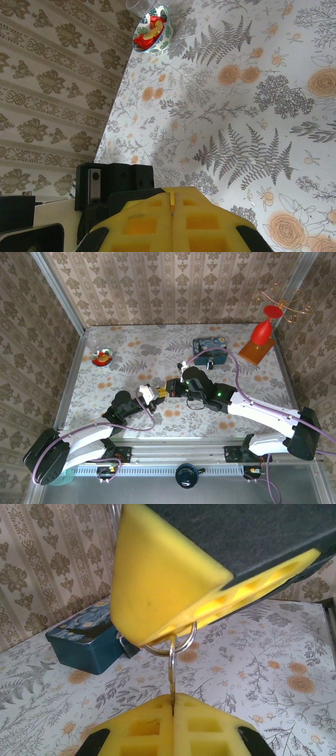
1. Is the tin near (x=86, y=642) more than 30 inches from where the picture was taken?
no
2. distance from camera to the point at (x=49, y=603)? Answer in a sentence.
From the viewpoint of this photo, the point at (x=49, y=603) is 24.2 inches away.
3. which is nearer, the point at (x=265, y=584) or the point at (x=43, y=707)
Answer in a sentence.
The nearer to the camera, of the point at (x=265, y=584) and the point at (x=43, y=707), is the point at (x=265, y=584).
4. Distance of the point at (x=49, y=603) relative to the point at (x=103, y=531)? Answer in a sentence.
The distance from the point at (x=103, y=531) to the point at (x=49, y=603) is 13.4 inches.
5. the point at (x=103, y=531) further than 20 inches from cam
yes
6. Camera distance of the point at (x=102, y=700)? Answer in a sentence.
The distance between the lens and the point at (x=102, y=700) is 13.5 inches.
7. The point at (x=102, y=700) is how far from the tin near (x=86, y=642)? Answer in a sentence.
The point at (x=102, y=700) lies at a distance from the tin near (x=86, y=642) of about 4.1 inches.
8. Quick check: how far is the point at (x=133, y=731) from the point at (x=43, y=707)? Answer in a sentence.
The Euclidean distance from the point at (x=133, y=731) to the point at (x=43, y=707) measures 13.9 inches.
